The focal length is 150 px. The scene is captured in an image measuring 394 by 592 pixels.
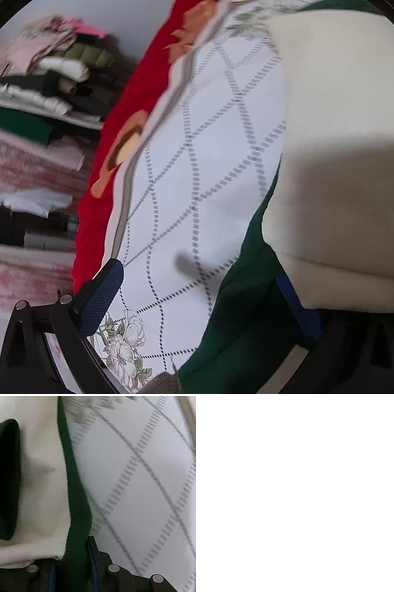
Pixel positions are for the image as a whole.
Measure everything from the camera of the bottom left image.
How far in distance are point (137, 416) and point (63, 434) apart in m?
0.095

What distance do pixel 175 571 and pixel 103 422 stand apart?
0.178 m

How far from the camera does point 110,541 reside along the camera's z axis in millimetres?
128

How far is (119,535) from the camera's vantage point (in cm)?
12.8

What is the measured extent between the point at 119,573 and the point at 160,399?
0.211 m

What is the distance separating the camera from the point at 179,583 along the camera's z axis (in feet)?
0.380

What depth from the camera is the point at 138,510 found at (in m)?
0.130

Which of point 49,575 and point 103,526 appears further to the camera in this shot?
point 103,526

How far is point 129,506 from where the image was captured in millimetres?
131

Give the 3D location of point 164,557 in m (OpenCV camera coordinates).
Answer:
(0.070, 0.061, 0.122)

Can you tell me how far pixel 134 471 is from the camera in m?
0.136

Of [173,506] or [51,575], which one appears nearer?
[51,575]

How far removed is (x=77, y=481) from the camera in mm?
118

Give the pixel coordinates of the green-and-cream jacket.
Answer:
(34, 420)

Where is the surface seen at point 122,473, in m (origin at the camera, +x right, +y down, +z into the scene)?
(0.024, -0.020, 0.136)

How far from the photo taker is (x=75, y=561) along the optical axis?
0.289 ft

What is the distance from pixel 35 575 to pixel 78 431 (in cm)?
14.1

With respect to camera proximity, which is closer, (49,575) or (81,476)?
(49,575)
